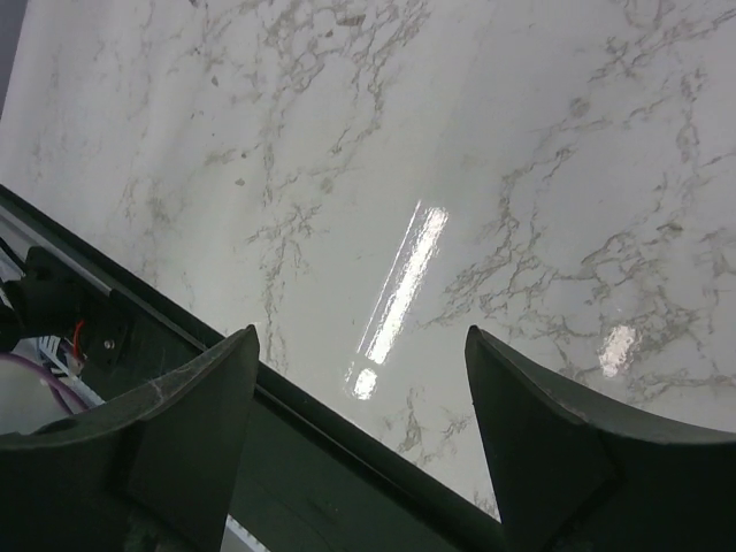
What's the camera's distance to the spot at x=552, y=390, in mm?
92
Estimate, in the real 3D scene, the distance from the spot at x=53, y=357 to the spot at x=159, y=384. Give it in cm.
55.5
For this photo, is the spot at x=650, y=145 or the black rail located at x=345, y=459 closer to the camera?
spot at x=650, y=145
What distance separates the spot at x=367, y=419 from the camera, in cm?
36.1
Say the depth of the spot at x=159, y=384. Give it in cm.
9.8
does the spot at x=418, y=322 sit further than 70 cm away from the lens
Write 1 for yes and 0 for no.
0
